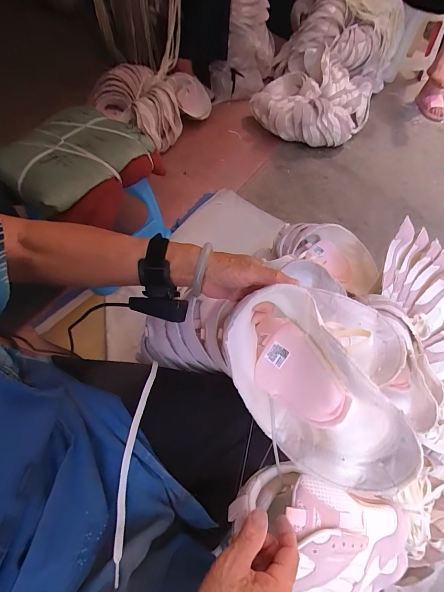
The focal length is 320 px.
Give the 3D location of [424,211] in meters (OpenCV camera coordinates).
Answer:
(0.790, -0.325, 1.249)

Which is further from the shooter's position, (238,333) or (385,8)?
(385,8)

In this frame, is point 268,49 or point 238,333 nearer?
point 238,333

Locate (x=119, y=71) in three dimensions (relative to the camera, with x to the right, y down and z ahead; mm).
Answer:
(-425, -929, 1427)

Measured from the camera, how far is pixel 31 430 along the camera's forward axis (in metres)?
0.29

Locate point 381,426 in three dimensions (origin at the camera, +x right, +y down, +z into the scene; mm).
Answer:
(152, 125, 291)

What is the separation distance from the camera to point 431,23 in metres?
1.69

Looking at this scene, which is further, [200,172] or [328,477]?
[200,172]

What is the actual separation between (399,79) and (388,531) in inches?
87.60

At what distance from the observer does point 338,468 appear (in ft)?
0.99

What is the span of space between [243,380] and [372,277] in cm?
55.7

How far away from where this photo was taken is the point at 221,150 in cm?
138.0

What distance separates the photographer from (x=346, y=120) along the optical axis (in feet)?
4.62

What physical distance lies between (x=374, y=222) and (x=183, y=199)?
699 mm

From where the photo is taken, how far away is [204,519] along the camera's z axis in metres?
0.43

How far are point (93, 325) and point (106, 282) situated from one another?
1.759ft

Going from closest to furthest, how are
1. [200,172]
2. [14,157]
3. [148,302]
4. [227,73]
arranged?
1. [148,302]
2. [14,157]
3. [200,172]
4. [227,73]

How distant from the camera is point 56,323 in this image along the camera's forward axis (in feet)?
2.93

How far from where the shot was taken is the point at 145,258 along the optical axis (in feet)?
1.24

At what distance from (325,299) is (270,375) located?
14.6cm

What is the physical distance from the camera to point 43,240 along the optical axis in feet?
1.18

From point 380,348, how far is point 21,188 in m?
0.76

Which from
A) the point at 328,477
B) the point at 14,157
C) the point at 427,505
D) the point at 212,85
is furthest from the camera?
the point at 212,85
